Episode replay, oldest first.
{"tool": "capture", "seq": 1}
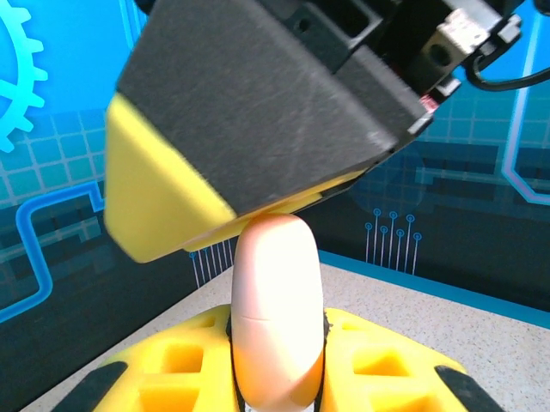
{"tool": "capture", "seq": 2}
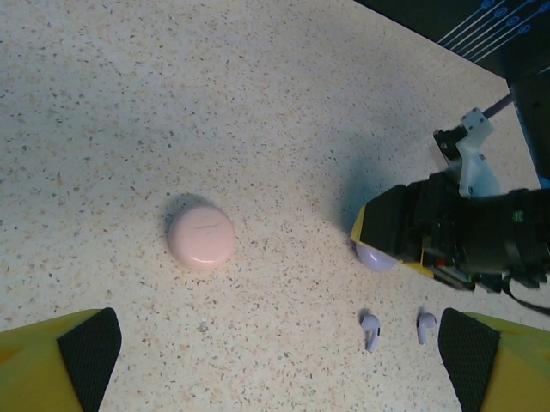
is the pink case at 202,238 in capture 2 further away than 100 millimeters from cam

yes

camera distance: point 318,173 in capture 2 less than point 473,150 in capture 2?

no

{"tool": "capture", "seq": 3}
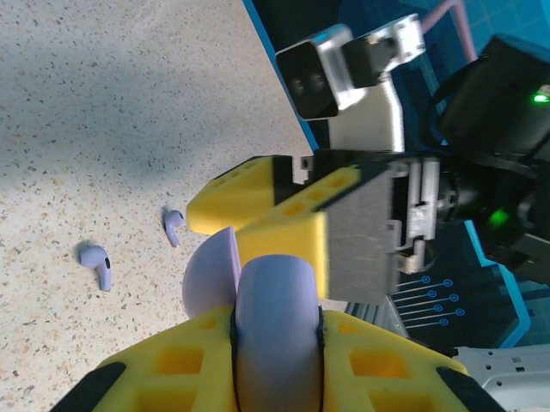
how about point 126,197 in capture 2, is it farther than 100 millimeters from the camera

yes

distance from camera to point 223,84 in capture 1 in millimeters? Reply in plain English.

The depth at point 223,84 in capture 1 is 64 millimeters.

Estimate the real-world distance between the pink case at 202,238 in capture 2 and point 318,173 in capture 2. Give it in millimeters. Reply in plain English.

A straight line from the pink case at 202,238 in capture 2 to point 318,173 in capture 2 would be 152 millimeters long.

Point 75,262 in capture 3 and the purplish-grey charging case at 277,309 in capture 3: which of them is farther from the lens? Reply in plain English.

Of point 75,262 in capture 3 and the purplish-grey charging case at 277,309 in capture 3, the more distant from the viewpoint is point 75,262 in capture 3.

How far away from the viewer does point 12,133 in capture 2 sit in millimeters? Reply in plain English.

Point 12,133 in capture 2 appears at a camera distance of 216 millimeters.

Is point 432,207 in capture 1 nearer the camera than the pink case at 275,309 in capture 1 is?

no

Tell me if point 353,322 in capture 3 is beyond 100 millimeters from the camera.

no

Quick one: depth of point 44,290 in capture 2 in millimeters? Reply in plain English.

Relative to the camera, point 44,290 in capture 2 sits at a depth of 200 millimeters.

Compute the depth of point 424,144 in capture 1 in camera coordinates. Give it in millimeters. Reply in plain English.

Relative to the camera, point 424,144 in capture 1 sits at a depth of 650 millimeters.

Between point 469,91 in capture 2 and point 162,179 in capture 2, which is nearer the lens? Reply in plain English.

From the camera's viewpoint, the closer of point 162,179 in capture 2 and point 469,91 in capture 2 is point 162,179 in capture 2.

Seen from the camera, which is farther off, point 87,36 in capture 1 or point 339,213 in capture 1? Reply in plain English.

Looking at point 87,36 in capture 1 and point 339,213 in capture 1, the one further back is point 339,213 in capture 1.

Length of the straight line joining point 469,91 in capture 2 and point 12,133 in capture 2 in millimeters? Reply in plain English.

Measured point to point, point 469,91 in capture 2 and point 12,133 in capture 2 are 645 millimeters apart.

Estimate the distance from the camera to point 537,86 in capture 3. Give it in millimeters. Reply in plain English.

Point 537,86 in capture 3 is at a depth of 168 millimeters.

